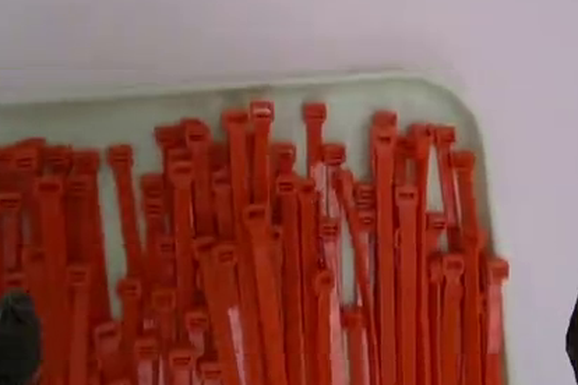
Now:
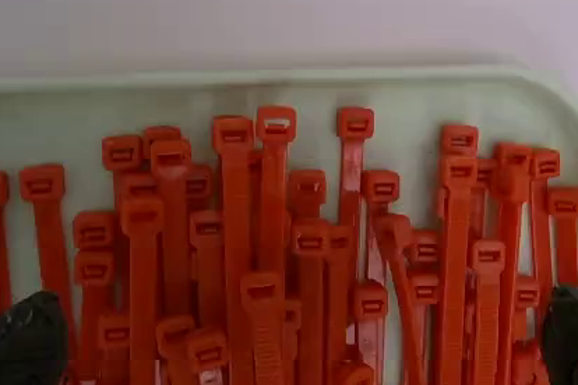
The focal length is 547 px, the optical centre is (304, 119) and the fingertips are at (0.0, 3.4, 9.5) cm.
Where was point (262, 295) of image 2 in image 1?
[256, 217]
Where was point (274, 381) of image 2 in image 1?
[267, 276]
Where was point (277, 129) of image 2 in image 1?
[262, 114]
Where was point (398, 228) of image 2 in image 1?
[345, 177]
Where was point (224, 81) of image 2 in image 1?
[228, 87]
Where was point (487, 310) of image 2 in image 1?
[408, 231]
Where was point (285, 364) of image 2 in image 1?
[274, 266]
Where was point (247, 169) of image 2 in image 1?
[245, 141]
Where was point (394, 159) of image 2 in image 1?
[342, 135]
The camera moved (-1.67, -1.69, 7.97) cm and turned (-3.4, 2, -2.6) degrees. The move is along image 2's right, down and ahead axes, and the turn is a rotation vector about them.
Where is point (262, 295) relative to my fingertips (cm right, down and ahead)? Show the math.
In image 1: (256, 217)
Lens distortion: small
Without the rotation = (256, 217) rotated by (3.4, -2, 2.6) degrees = (234, 181)
Shift in y = 181 - 295 = -114 px
Pixels from centre = 181 - 119 = 62 px
Depth = (focal length * move down - pixels from centre * move ahead) / shift = (547 * (-1.69) - 62 * 7.97) / (-114) = (-924.43 - 494.14) / (-114) = -1418.57 / (-114) = 12.4 cm
Right of the camera = (x - centre x) * depth / focal length = (262 - 304) * 12.4 / 547 = -1.0 cm
Down from the camera = (y - centre y) * depth / focal length = (295 - 119) * 12.4 / 547 = 4.0 cm
From the fingertips = (right, down, depth) - fingertips = (-1.0, 4.0, 12.4) - (0.0, 3.4, 9.5) = (-1.0, 0.6, 2.9) cm
If I closed now, would that point be between the fingertips? no
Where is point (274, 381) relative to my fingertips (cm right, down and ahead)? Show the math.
In image 1: (267, 276)
Lens distortion: small
Without the rotation = (267, 276) rotated by (3.4, -2, 2.6) degrees = (242, 240)
Shift in y = 240 - 381 = -141 px
Pixels from centre = 240 - 119 = 121 px
Depth = (focal length * move down - pixels from centre * move ahead) / shift = (547 * (-1.69) - 121 * 7.97) / (-141) = (-924.43 - 964.37) / (-141) = -1888.8 / (-141) = 13.4 cm
Right of the camera = (x - centre x) * depth / focal length = (274 - 304) * 13.4 / 547 = -0.7 cm
Down from the camera = (y - centre y) * depth / focal length = (381 - 119) * 13.4 / 547 = 6.4 cm
From the fingertips = (right, down, depth) - fingertips = (-0.7, 6.4, 13.4) - (0.0, 3.4, 9.5) = (-0.7, 3.0, 3.9) cm
If I closed now, would that point be between the fingertips? no
